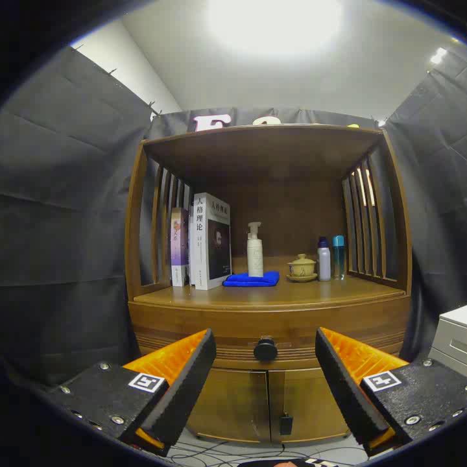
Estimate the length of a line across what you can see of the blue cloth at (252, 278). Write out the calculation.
Physical size ≈ 13.7 cm
Opposite edges: (226, 278), (279, 278)
Apparent size = 279 - 226 = 53 px
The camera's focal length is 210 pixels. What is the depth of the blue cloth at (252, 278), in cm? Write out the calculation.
Distance = focal length × physical size / apparent size = 210 × 13.7 / 53 = 54.3 cm
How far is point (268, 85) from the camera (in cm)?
159.8
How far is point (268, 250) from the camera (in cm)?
70.0
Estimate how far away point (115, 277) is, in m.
0.83
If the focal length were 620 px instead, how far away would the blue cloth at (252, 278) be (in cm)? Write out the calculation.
Distance = focal length × physical size / apparent size = 620 × 13.7 / 53 = 160.3 cm
